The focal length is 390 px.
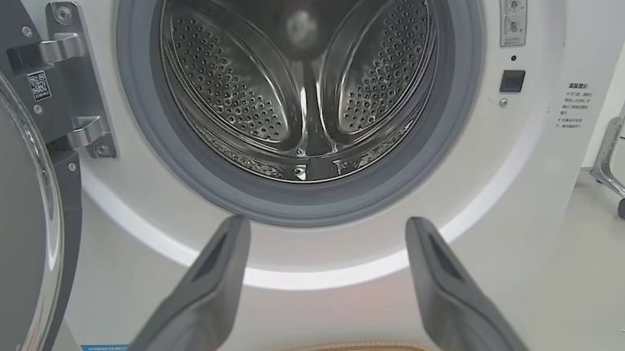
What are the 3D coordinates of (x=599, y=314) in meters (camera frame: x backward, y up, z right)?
(-0.673, -0.258, 0.530)

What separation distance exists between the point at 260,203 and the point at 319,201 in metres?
0.061

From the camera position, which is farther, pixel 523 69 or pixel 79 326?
pixel 79 326

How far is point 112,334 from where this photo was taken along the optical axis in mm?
472

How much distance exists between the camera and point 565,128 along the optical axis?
35.8 centimetres

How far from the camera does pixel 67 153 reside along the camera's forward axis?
33.1 cm

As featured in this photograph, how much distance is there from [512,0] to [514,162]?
0.484ft

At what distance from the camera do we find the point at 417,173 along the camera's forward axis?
39.3cm

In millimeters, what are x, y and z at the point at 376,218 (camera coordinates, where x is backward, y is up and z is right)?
(-420, -47, 70)

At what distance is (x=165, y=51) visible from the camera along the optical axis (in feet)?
1.206

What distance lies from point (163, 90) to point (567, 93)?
1.205ft

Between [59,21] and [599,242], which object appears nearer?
[59,21]

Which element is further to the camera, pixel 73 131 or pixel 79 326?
pixel 79 326

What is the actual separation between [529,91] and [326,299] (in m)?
0.311

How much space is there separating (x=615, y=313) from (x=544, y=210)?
466 mm

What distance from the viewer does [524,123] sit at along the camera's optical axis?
13.99 inches

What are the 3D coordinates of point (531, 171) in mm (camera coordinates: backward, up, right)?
(-382, 4, 223)

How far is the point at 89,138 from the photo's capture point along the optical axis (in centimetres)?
34.9

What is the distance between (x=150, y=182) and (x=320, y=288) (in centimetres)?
21.7

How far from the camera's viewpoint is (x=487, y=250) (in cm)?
42.9

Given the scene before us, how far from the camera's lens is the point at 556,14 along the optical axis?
0.312 m

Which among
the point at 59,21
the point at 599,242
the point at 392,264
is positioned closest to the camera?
the point at 59,21

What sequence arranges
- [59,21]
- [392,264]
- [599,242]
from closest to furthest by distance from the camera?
1. [59,21]
2. [392,264]
3. [599,242]
